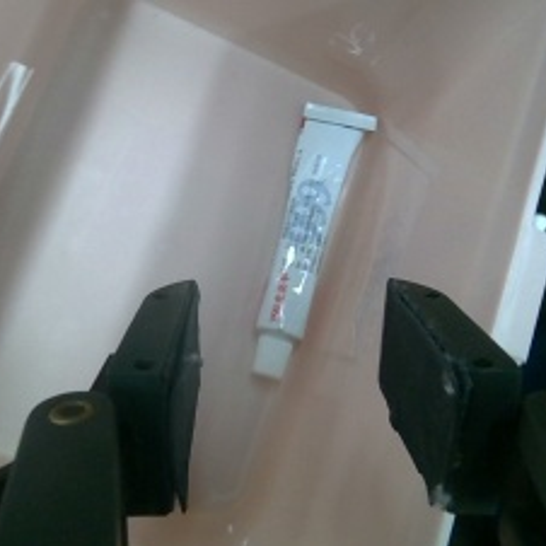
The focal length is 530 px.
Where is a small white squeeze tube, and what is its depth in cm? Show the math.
Pixel: (308, 237)
Edges: (283, 373), (341, 109)
Size in pixels = √((341 − 283)² + (373 − 109)²) = 270 px
Actual size ≈ 12.4 cm
Distance = focal length × actual size ÷ size in pixels = 530 × 12.4 ÷ 270 = 24.3 cm
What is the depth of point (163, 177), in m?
0.231
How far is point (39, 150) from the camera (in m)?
0.219
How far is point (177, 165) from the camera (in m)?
0.233
